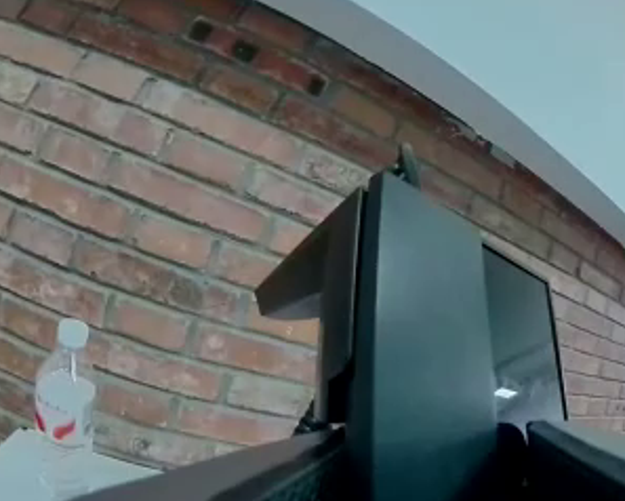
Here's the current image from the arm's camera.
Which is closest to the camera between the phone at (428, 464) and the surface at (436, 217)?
phone at (428, 464)
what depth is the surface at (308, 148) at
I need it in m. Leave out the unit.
0.490
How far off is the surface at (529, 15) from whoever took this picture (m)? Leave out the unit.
0.397
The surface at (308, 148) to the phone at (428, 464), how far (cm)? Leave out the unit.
46.8
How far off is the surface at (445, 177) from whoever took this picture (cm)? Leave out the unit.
52.4
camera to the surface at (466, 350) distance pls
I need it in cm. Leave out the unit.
9.1
